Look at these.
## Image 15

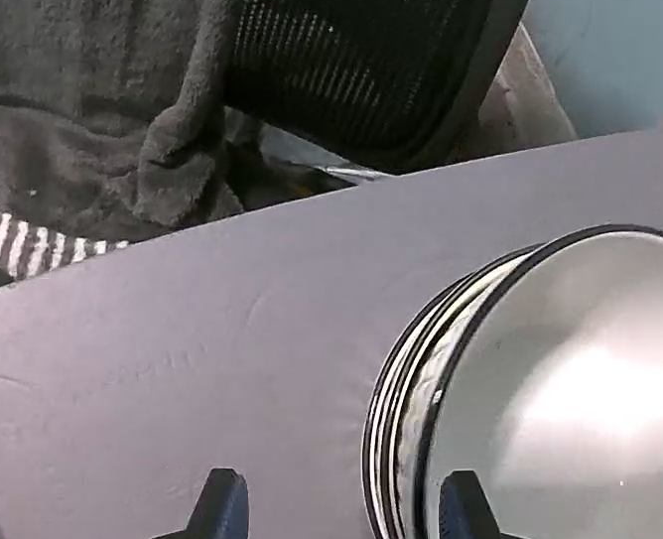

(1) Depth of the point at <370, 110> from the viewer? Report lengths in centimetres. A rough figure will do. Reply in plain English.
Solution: Roughly 31 centimeters.
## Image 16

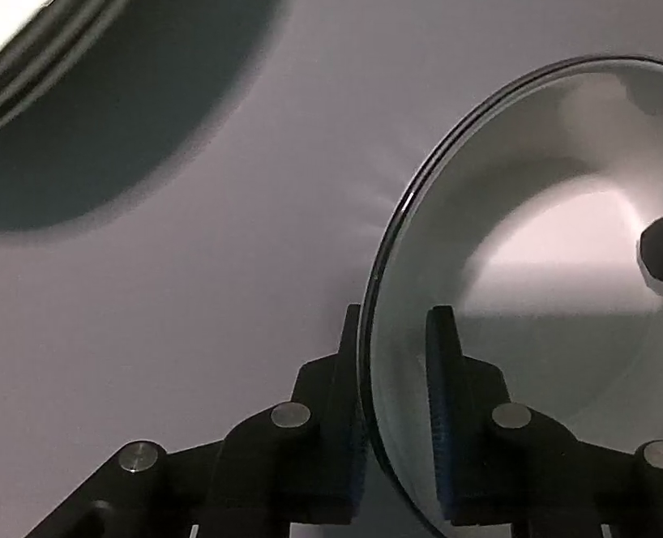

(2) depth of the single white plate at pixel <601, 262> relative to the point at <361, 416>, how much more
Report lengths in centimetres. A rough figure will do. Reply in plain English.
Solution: It's 5 centimeters farther away.
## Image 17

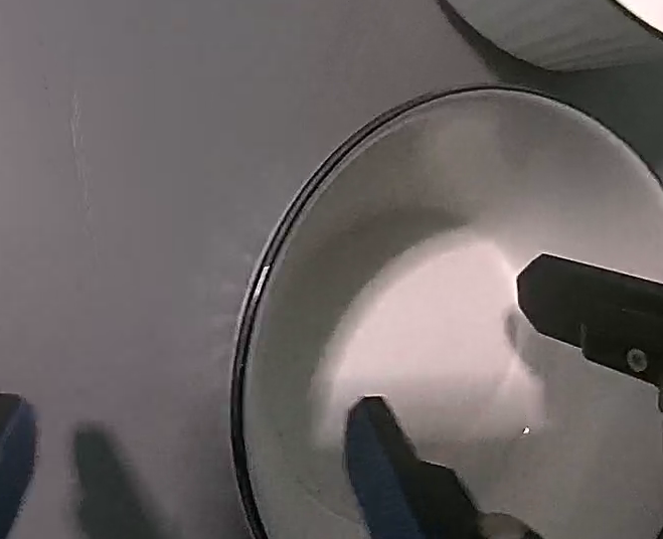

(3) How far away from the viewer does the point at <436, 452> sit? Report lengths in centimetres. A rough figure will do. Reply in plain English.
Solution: Depth: 17 centimeters.
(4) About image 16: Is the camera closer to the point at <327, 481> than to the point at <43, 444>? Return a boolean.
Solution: true
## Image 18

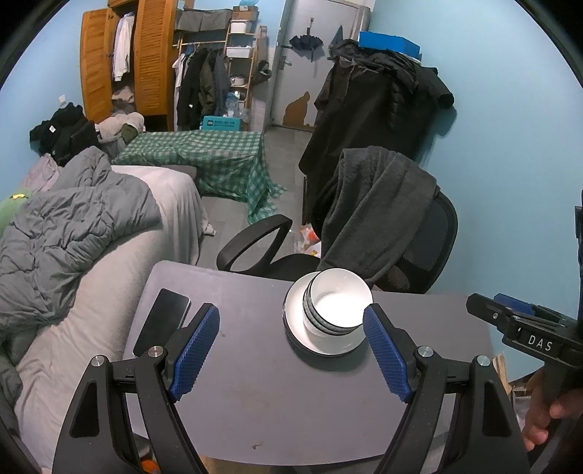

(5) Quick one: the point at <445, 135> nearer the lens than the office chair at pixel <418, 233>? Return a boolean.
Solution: false
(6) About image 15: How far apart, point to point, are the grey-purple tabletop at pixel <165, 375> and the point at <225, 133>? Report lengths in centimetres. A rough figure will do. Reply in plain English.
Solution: Roughly 23 centimeters in a straight line.
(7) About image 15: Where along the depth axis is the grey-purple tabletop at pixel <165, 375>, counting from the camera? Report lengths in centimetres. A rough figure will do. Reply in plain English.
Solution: Around 21 centimeters.
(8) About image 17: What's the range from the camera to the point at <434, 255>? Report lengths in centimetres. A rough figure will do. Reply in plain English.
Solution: That's 17 centimeters.
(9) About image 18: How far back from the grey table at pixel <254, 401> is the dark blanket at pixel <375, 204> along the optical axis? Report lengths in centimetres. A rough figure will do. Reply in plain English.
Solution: 27 centimeters.
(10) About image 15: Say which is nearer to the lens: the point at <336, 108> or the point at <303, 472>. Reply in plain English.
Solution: The point at <303, 472> is closer to the camera.
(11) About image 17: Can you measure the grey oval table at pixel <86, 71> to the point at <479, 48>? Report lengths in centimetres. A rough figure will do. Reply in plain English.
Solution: Best guess: 12 centimeters.
